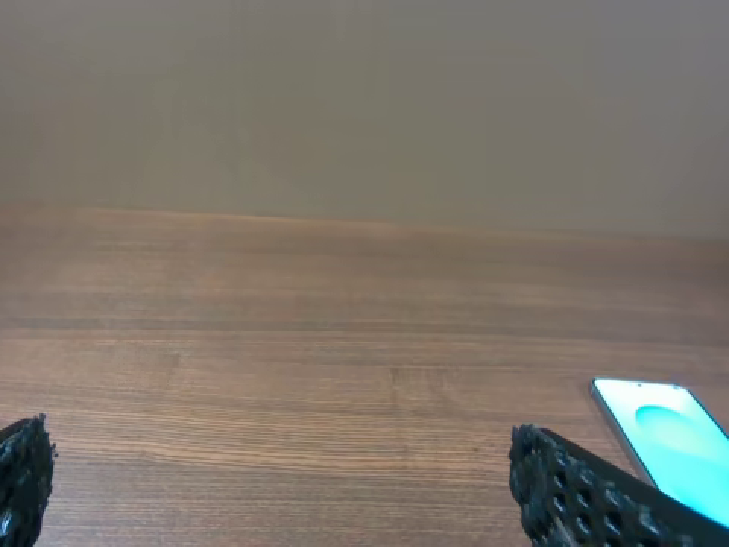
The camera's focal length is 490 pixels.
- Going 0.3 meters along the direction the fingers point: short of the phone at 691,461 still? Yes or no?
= no
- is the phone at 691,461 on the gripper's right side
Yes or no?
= yes
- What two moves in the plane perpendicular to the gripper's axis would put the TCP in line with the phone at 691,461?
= 0.254 meters to the right / 0.169 meters down
